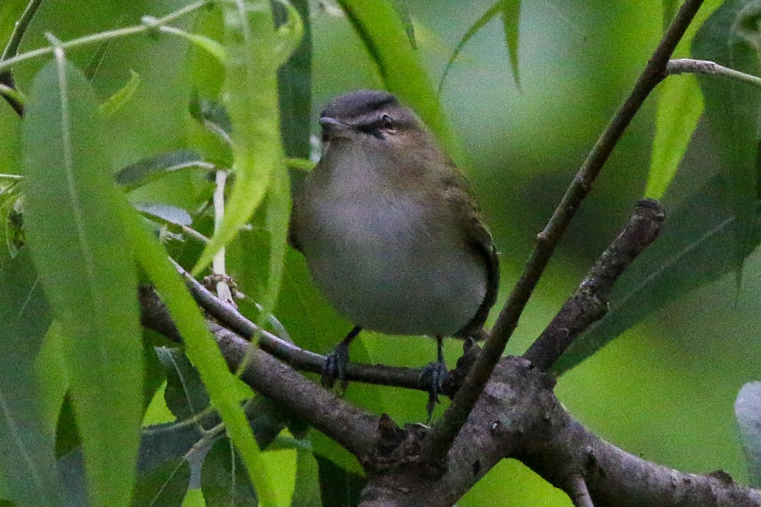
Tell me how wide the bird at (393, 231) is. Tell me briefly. My estimate is 47 mm.
